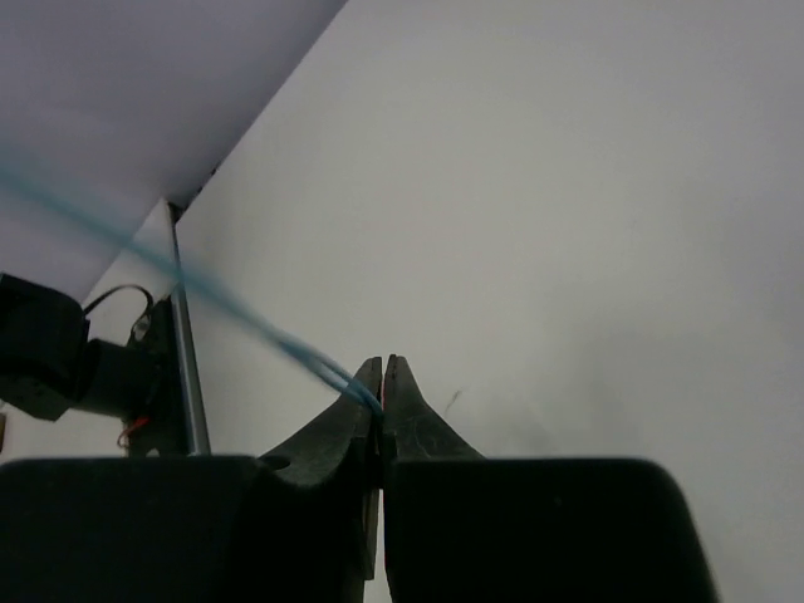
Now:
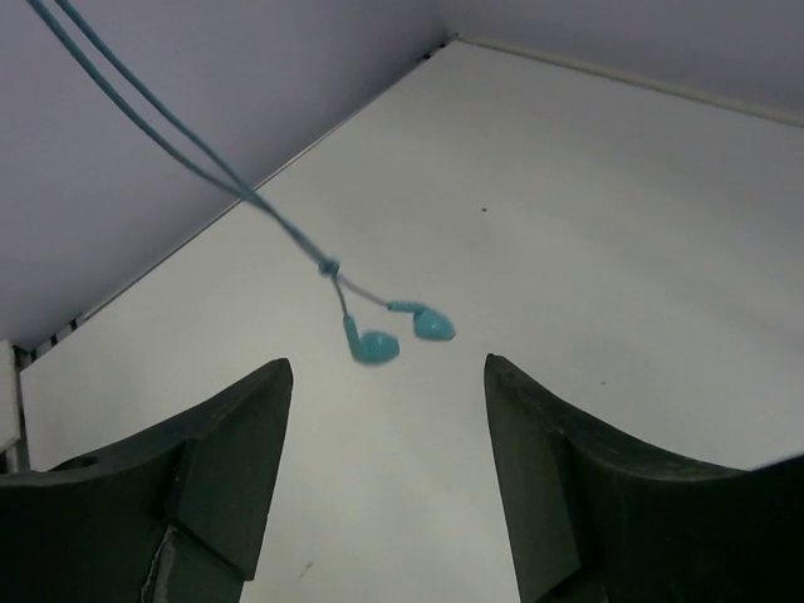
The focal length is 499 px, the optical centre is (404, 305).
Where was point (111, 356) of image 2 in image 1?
[242, 192]
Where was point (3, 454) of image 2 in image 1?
[169, 301]
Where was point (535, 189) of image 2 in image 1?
out of view
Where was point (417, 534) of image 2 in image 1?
[610, 354]
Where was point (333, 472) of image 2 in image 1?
[482, 281]
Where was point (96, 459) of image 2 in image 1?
on the gripper
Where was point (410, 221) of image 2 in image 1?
out of view
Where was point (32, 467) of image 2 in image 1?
[189, 307]
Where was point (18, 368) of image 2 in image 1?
[173, 221]
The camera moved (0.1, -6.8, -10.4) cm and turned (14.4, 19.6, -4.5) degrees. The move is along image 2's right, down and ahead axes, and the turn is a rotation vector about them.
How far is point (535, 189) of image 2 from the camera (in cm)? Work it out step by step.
In image 1: out of view, so can't triangulate
Depth by eye ≈ 45.8 cm
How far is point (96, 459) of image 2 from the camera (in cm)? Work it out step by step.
In image 1: it moves with the camera, so can't triangulate
Depth by eye ≈ 7.8 cm
